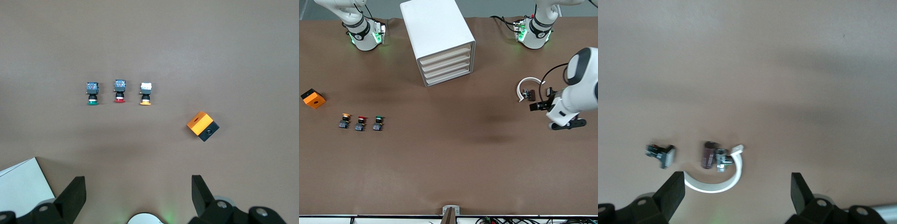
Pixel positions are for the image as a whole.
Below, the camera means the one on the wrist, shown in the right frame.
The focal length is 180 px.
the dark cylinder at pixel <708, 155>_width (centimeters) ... 2.9
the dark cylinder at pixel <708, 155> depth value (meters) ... 0.412
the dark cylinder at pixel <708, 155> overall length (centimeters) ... 6.5
